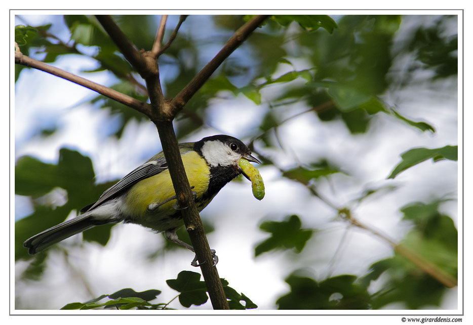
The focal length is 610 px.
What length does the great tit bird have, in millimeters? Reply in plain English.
My estimate is 150 mm.
